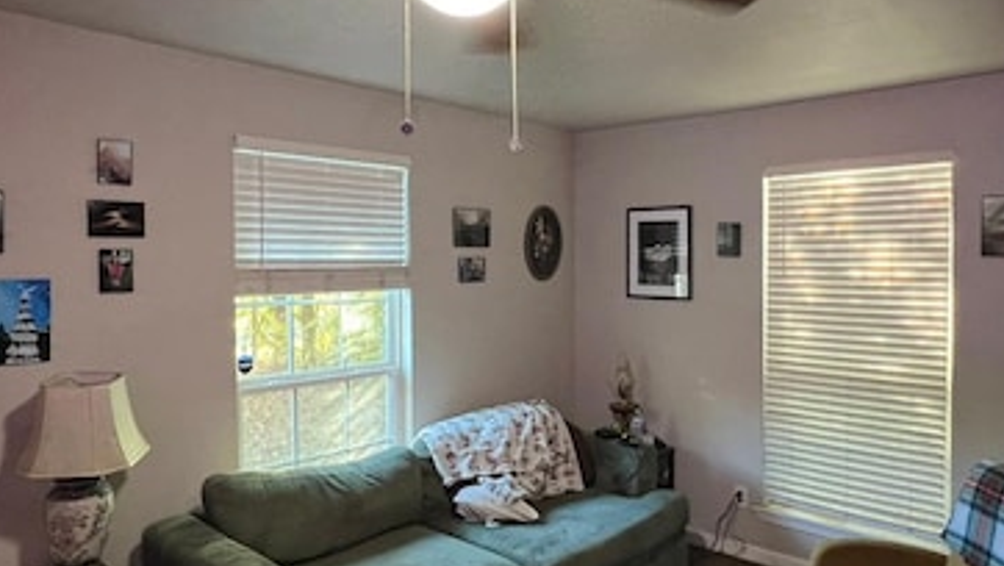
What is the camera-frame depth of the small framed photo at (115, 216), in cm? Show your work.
Edges: (85, 218), (146, 218)
True size across the line of sight ≈ 22.5 cm
Size in pixels = 146 - 85 = 61 px
Focal length ≈ 730 px
Depth = focal length * true size / size in pixels = 730 * 22.5 / 61 = 269.3 cm
